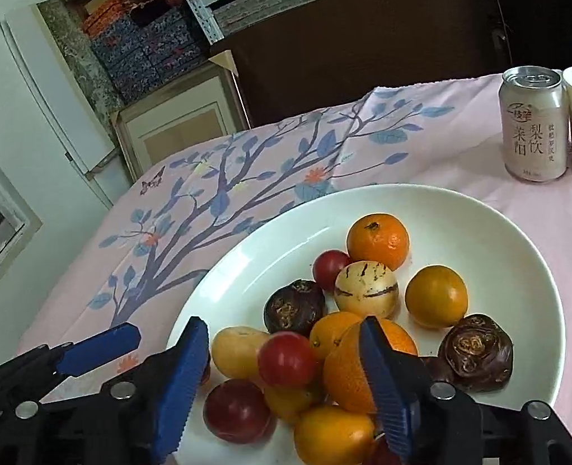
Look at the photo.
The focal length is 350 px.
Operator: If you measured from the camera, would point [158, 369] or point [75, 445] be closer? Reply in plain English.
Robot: In the depth comparison of point [158, 369] and point [75, 445], the closer one is point [75, 445].
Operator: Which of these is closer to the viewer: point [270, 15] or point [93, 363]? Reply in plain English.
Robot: Of point [270, 15] and point [93, 363], the one in front from the camera's view is point [93, 363].
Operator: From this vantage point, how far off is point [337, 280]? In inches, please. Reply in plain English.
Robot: The camera is separated from point [337, 280] by 8.4 inches.
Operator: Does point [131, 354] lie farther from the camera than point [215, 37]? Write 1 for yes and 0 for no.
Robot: 0
